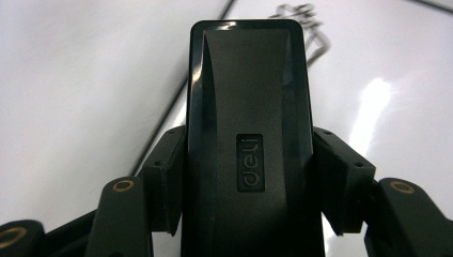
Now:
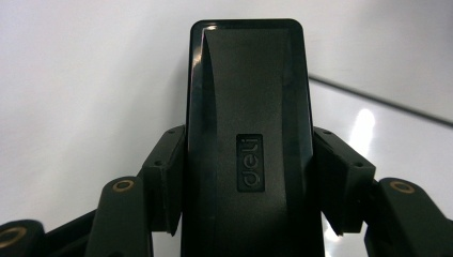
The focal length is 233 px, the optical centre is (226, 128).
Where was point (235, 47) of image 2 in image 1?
moved
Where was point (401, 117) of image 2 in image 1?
[419, 16]
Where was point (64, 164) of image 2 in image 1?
[113, 29]
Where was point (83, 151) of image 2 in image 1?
[132, 21]
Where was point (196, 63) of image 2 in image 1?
moved
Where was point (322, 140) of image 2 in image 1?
on the gripper
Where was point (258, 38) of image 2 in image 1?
moved
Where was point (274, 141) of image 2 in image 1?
moved
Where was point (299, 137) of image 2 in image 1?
on the gripper
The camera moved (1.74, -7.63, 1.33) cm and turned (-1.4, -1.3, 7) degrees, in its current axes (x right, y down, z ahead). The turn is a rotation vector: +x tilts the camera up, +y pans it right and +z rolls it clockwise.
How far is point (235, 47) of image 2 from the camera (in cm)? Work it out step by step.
Same point in image 1: it moved, so can't triangulate
Depth ≈ 8.8 cm
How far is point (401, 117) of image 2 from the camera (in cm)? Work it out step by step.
Same point in image 1: (419, 16)
Lens distortion: small
Corrected for the turn = (419, 16) rotated by (1.4, 1.3, -7) degrees = (415, -17)
Disparity in y = -17 - 117 = -134 px
Pixels from centre = -17 - 128 = -145 px
Depth = (focal length × move down - pixels from centre × move ahead) / disparity = (233 × (-7.63) - (-145) × 1.33) / (-134) = (-1777.79 - (-192.85)) / (-134) = -1584.94 / (-134) = 11.8 cm
